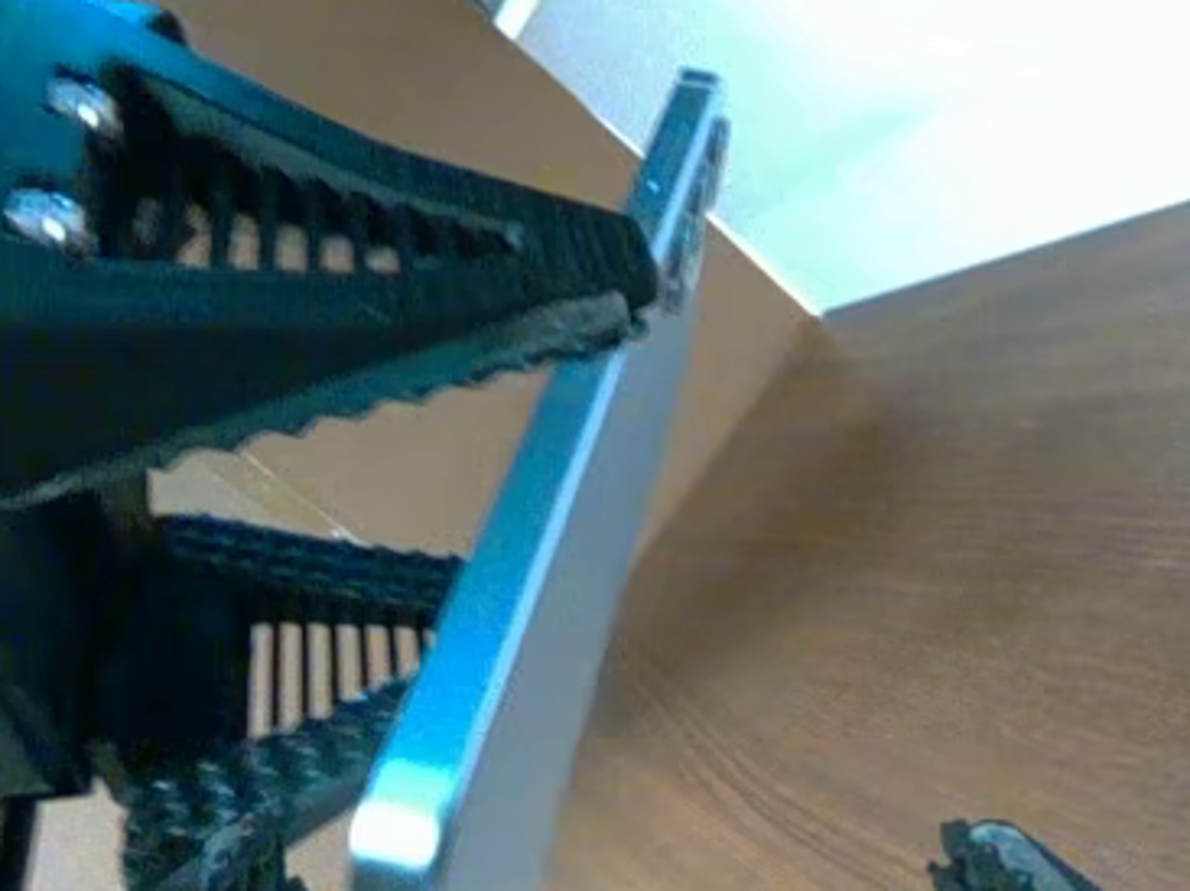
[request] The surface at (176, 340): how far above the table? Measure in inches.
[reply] 11.8 inches.
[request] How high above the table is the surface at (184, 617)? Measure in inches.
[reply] 11.0 inches.
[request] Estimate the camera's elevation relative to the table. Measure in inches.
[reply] 11.3 inches.
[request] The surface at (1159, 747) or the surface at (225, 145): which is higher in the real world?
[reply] The surface at (225, 145).
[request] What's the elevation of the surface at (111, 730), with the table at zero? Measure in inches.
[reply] 10.9 inches.
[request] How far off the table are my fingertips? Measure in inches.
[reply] 9.5 inches.
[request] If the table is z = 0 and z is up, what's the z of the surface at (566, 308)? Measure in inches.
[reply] 10.8 inches.
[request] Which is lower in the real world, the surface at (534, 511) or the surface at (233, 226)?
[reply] The surface at (534, 511).
